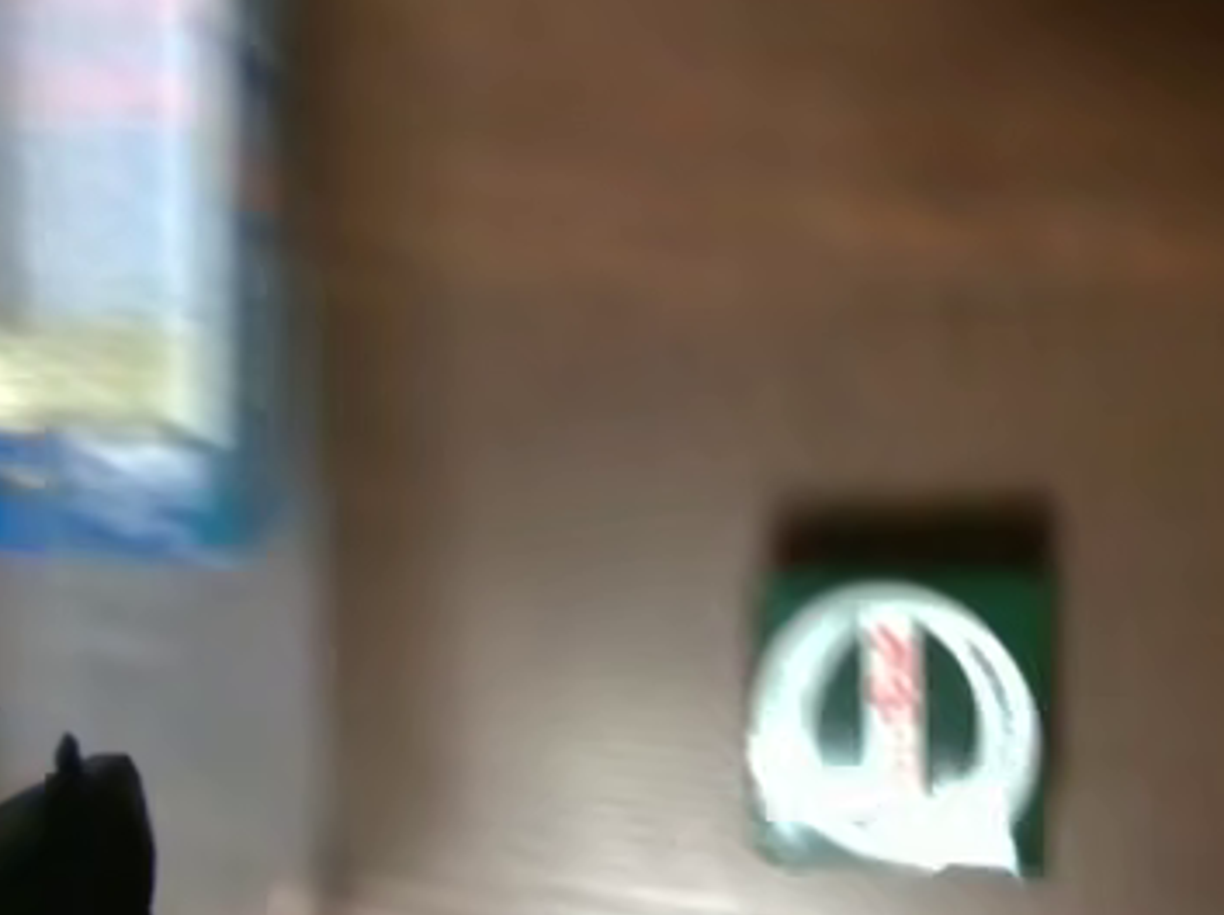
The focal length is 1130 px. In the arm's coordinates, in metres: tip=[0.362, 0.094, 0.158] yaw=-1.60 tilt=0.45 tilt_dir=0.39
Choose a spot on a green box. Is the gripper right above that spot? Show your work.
Green box: at (896, 687)
Where the gripper would land: (834, 594)
Error right in the picture ≈ 0.013 m
Error up in the picture ≈ -0.019 m
Picture right, in the arm's axes = (cos(yaw), sin(yaw)) = (cos(-1.60), sin(-1.60)) = (-0.029, -1.000)
Picture up, in the arm's axes = (-sin(yaw), cos(yaw)) = (1.000, -0.029)
Move = error right * picture right + error up * picture up = 0.013 * (-0.029, -1.000) + (-0.019) * (1.000, -0.029) = (-0.019, -0.012) m
Target = tip + move = (0.362, 0.094) + (-0.019, -0.012) = (0.343, 0.082) m
Distance to move = sqrt((-0.019)^2 + (-0.012)^2) = 0.022 m
Lined up (within 0.02 m)? 0.022 >= 0.02, so no
